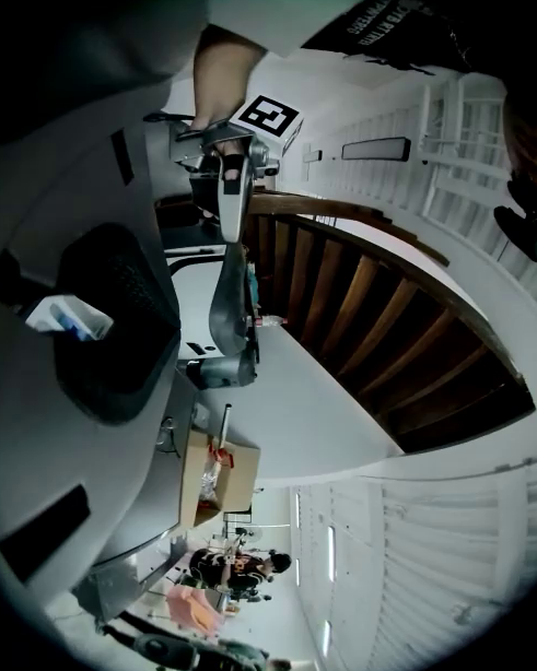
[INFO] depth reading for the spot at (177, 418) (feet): 1.7
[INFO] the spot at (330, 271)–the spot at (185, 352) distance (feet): 3.8
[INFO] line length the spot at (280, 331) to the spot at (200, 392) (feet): 3.8
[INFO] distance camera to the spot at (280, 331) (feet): 6.7
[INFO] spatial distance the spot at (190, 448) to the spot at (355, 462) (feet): 4.9
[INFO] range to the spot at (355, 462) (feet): 4.1
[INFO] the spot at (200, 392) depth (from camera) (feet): 5.3
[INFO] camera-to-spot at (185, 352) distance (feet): 2.5
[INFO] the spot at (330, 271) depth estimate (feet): 4.0
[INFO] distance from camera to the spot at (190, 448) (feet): 2.2
